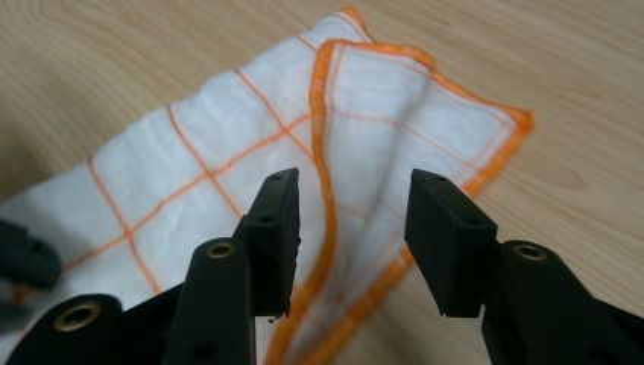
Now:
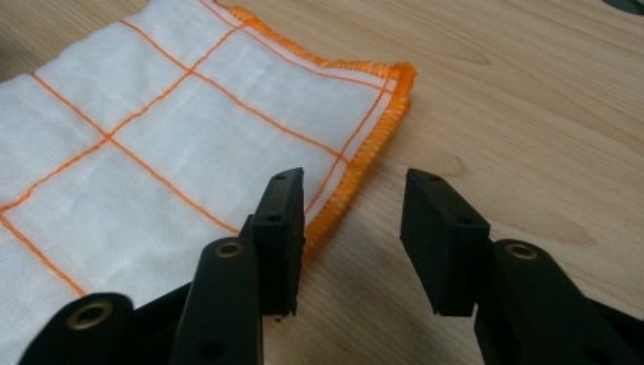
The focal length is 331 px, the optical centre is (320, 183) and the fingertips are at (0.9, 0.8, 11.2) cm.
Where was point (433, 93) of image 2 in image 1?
[550, 118]
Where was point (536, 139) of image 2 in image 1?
out of view
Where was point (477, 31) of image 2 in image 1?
[586, 69]
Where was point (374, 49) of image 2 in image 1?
[496, 77]
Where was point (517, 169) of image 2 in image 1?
[629, 187]
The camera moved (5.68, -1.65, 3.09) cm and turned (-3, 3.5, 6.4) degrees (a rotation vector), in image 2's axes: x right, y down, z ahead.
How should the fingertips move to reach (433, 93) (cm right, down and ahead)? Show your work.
In image 1: (550, 118)
Lens distortion: small
Corrected for the turn = (550, 118) rotated by (3, -3.5, -6.4) degrees = (515, 79)
Shift in x = 515 − 433 = 82 px
Pixels from centre = 515 − 320 = 195 px
Depth = (focal length × move right − pixels from centre × move ahead) ÷ shift = (331 × 5.68 − 195 × 3.09) ÷ 82 = (1880.08 − 602.55) ÷ 82 = 1277.53 ÷ 82 = 15.6 cm
Right of the camera = (x − centre x) × depth ÷ focal length = (433 − 320) × 15.6 ÷ 331 = 5.3 cm
Down from the camera = (y − centre y) × depth ÷ focal length = (93 − 183) × 15.6 ÷ 331 = -4.2 cm
From the fingertips = (right, down, depth) − fingertips = (5.3, -4.2, 15.6) − (0.9, 0.8, 11.2) = (4.4, -5.0, 4.4) cm
Between the fingers? no
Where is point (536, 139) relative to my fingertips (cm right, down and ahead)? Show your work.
In image 1: out of view, so can't triangulate
Estimated depth ≈ 14.1 cm
Right of the camera = (x − centre x) × depth ÷ focal length = (536 − 320) × 14.1 ÷ 331 = 9.2 cm
Down from the camera = (y − centre y) × depth ÷ focal length = (139 − 183) × 14.1 ÷ 331 = -1.9 cm
From the fingertips = (right, down, depth) − fingertips = (9.2, -1.9, 14.1) − (0.9, 0.8, 11.2) = (8.3, -2.7, 2.9) cm
Between the fingers? no
